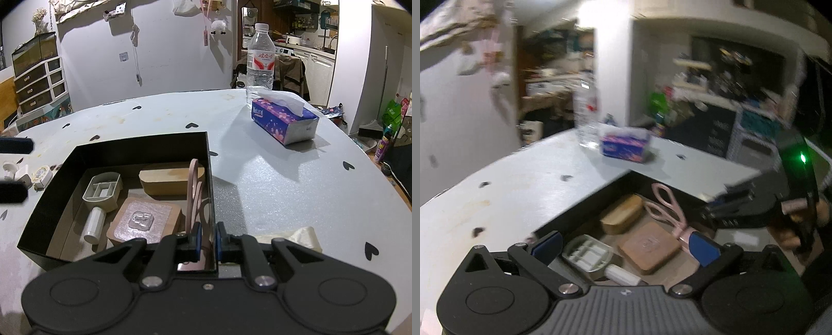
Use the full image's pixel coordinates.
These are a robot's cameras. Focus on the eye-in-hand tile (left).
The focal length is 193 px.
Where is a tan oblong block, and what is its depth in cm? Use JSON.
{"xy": [165, 180], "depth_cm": 23.5}
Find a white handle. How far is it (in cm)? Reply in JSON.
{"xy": [95, 225], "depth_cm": 18.9}
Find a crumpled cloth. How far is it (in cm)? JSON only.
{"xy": [296, 236], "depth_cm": 18.7}
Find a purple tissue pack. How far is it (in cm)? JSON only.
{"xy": [283, 121], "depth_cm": 30.8}
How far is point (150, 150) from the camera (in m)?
0.25
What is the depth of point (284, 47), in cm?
212.0
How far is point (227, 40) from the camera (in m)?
0.91
